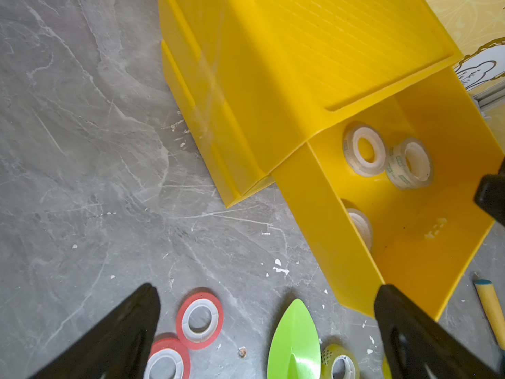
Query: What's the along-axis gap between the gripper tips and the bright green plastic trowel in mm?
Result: 93mm
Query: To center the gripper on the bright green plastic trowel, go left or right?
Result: right
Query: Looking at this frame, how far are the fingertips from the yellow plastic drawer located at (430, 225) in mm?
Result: 176mm
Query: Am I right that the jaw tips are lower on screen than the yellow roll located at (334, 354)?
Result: no
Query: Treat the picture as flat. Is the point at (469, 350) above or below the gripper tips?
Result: below
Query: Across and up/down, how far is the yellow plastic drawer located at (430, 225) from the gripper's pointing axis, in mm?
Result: right: 143mm, down: 43mm
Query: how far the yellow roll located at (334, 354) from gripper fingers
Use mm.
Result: 271mm
